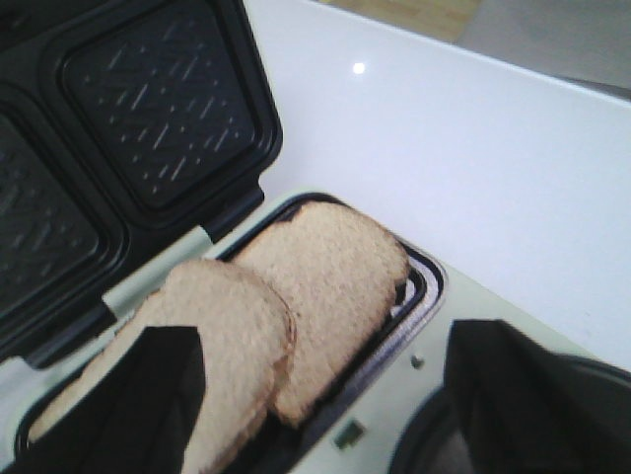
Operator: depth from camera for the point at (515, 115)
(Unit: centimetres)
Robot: 47.3 cm or so.
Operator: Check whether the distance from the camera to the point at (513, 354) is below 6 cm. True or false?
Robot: false
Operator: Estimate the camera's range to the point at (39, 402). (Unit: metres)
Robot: Around 0.278 m.
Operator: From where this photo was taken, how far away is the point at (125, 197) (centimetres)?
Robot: About 28.5 cm from the camera.
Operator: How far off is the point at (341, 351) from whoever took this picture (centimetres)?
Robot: The camera is 26.3 cm from the point at (341, 351).
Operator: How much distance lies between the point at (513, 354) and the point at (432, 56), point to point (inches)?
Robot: Best guess: 20.0 in.
